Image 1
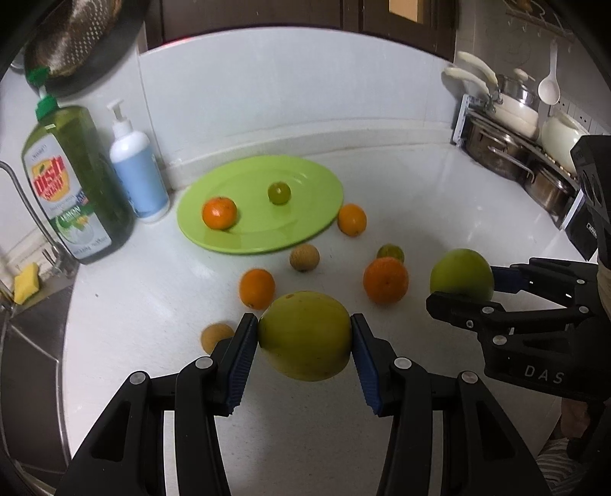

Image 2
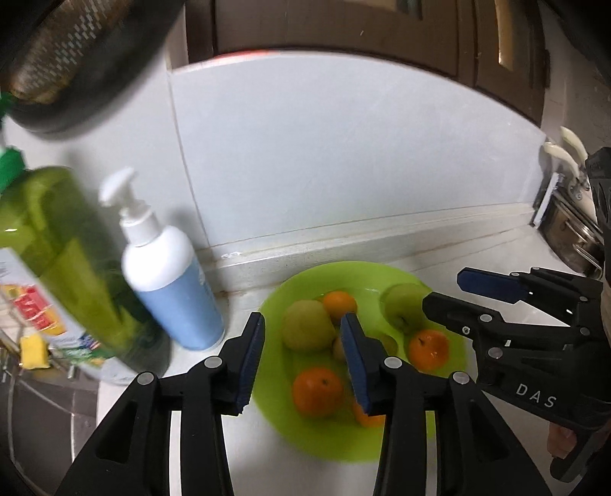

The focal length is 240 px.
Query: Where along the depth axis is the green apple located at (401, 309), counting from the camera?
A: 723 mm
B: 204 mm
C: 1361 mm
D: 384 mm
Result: B
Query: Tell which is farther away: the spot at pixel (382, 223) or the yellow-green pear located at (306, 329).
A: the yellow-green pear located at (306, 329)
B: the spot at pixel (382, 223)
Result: B
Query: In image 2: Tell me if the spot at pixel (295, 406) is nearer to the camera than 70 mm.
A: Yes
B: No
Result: B
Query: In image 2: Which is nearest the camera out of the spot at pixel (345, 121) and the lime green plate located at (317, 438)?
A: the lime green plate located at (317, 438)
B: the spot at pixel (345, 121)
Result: A
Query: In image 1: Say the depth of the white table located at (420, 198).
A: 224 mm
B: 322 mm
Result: B
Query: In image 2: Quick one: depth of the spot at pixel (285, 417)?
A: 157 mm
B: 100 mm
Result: A
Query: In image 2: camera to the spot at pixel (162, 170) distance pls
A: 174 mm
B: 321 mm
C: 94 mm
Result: A
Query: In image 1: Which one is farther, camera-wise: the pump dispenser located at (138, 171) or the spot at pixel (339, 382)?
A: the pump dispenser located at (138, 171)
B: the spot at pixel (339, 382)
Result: A
